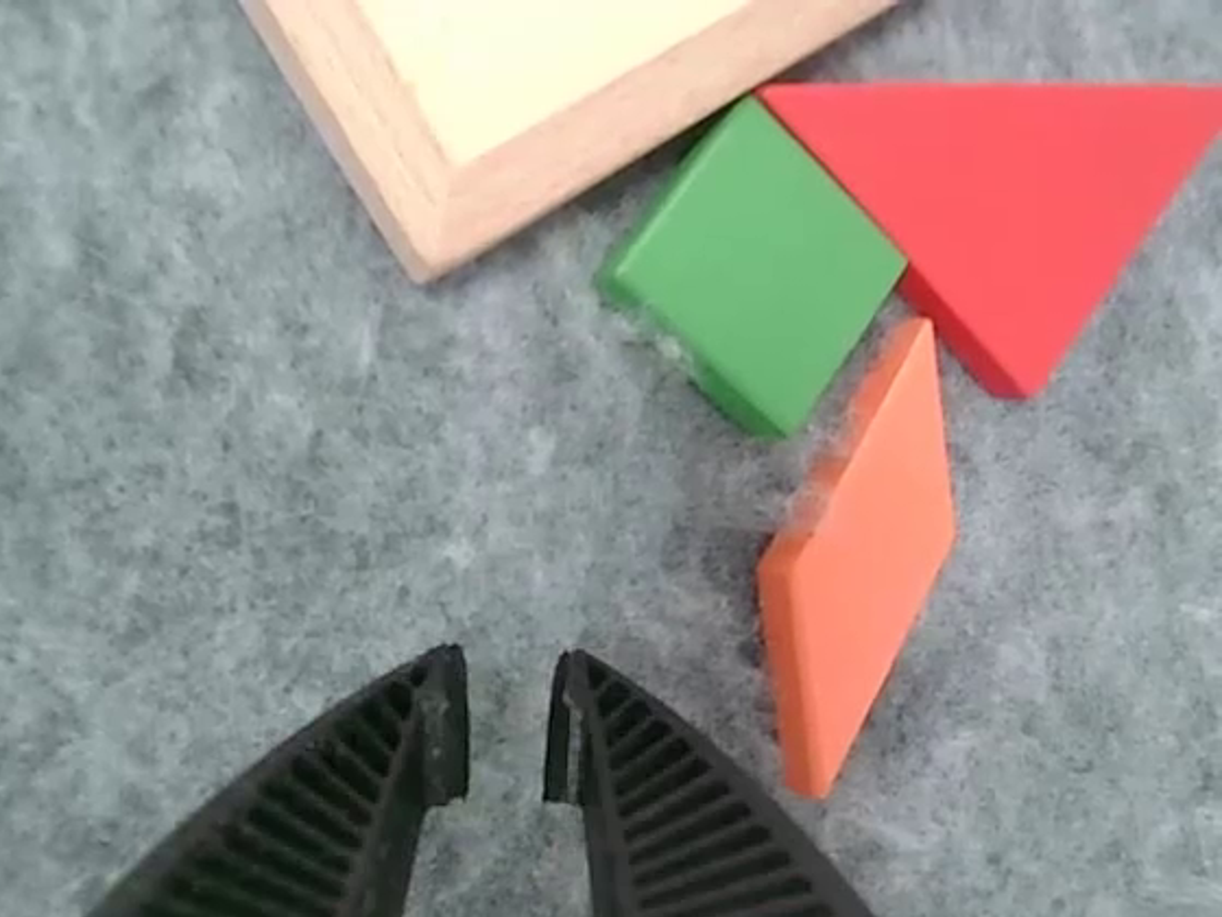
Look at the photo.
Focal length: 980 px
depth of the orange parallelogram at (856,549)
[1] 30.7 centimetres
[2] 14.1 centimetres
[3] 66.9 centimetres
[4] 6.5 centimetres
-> 2
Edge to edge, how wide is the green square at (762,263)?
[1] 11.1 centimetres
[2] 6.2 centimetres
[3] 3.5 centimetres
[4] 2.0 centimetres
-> 3
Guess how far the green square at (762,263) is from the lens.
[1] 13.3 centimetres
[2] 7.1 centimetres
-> 1
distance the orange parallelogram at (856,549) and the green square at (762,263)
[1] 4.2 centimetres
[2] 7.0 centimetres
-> 1
